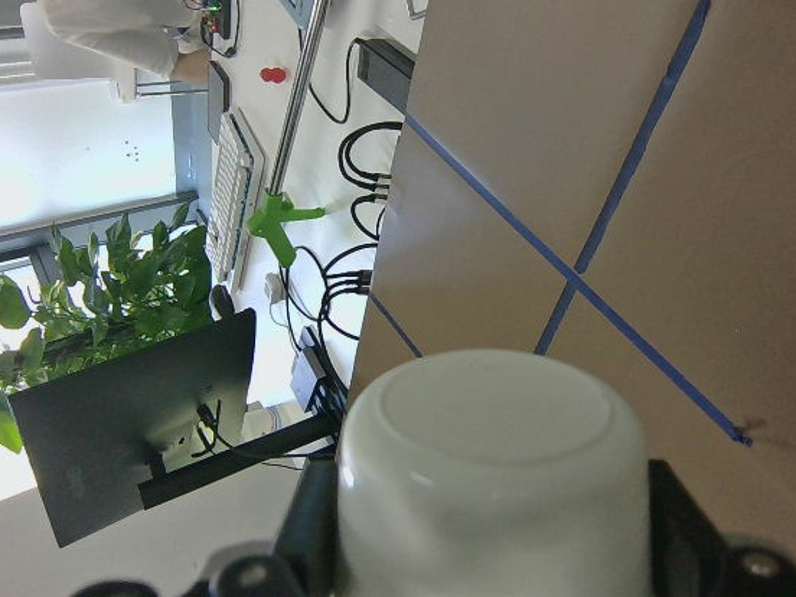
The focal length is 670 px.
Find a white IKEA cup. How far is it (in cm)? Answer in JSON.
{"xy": [493, 478], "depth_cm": 11.1}
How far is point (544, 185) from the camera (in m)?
0.510
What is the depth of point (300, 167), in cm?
103.0
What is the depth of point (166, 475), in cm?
103.2
